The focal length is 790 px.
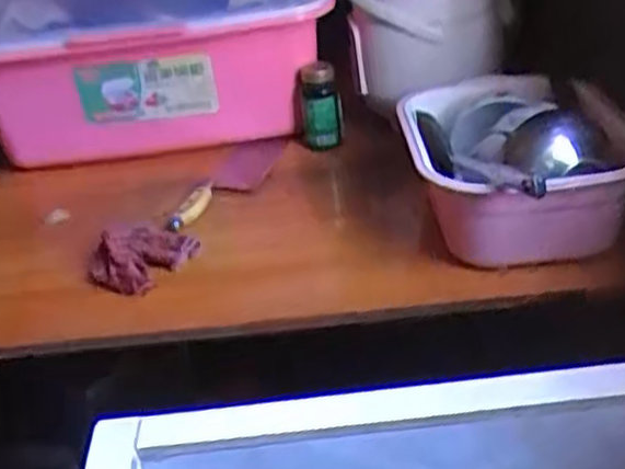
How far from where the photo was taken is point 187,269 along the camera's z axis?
87.1 cm

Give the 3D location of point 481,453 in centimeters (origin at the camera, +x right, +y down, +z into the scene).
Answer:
(13.6, 17.6, 63.6)

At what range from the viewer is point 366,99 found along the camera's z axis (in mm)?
1144

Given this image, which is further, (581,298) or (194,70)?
(194,70)

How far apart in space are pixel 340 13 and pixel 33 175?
1.564 ft

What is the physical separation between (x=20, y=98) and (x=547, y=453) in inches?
28.44

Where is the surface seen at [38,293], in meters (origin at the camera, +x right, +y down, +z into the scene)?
(-0.296, 0.063, 0.860)

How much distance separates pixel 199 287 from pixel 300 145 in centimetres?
34.3

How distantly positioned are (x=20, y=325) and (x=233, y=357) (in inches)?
9.28

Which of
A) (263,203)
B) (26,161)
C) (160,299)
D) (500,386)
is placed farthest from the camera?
(26,161)

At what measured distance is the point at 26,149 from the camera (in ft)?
3.459

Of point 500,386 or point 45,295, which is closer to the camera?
point 500,386

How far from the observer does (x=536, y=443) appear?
2.066 ft

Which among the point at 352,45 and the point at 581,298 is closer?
the point at 581,298

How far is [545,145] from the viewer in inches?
30.33

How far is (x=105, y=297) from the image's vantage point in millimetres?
859

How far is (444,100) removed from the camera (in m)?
0.924

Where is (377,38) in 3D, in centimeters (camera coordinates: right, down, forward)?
(8.6, -26.1, 105.5)

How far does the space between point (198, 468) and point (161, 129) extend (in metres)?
0.555

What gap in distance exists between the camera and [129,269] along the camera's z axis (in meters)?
0.859

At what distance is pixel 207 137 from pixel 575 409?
67.3 centimetres

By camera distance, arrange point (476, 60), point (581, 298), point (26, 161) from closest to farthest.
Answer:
point (581, 298) → point (26, 161) → point (476, 60)

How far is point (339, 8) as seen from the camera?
1076 millimetres
